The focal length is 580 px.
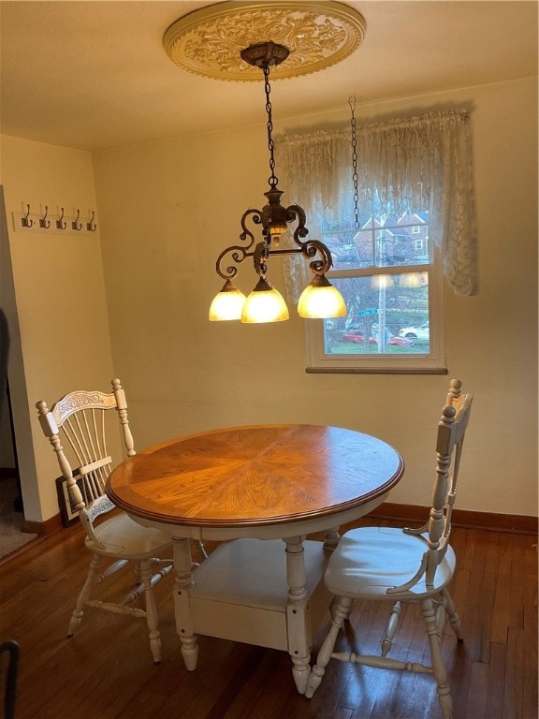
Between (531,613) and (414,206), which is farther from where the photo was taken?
(414,206)

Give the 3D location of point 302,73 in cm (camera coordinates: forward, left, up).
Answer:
(233, -13, 116)

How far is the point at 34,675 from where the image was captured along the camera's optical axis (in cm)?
222

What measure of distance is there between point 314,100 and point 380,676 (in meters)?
2.66

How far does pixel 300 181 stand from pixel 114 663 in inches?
100

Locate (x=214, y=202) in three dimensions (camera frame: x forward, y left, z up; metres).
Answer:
(3.55, 0.34, 0.97)

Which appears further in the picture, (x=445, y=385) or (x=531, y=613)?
(x=445, y=385)

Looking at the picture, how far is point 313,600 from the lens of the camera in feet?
7.02

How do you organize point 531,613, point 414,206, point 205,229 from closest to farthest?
1. point 531,613
2. point 414,206
3. point 205,229

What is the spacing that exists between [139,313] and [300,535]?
7.98ft

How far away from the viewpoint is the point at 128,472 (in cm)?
226

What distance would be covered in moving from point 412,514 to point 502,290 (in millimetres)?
1373

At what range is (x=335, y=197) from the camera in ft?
10.5

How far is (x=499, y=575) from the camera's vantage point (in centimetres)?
274

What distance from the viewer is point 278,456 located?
2.33 m

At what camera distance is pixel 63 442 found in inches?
143

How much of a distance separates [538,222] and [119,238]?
8.38 feet

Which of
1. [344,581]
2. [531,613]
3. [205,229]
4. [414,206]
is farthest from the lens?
[205,229]

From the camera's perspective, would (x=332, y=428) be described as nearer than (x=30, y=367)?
Yes

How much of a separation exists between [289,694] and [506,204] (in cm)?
246

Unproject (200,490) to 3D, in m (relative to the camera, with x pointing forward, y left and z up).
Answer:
(2.02, 0.24, -0.46)

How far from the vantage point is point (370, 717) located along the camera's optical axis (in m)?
1.92

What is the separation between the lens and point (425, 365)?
3.22m
